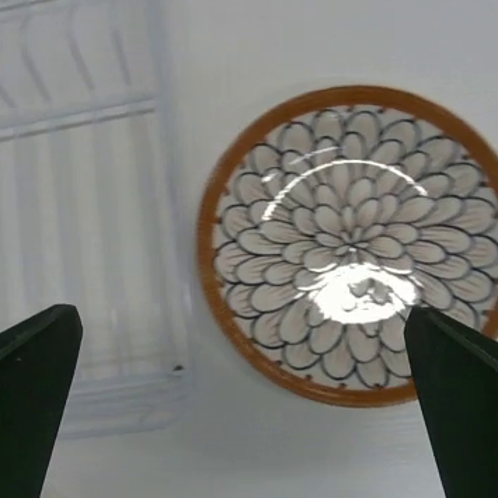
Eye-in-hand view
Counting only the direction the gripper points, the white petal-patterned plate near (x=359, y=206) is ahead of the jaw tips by 7.2 inches.
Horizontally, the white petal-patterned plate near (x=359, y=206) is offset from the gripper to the right.
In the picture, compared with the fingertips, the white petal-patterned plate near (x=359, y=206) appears higher.
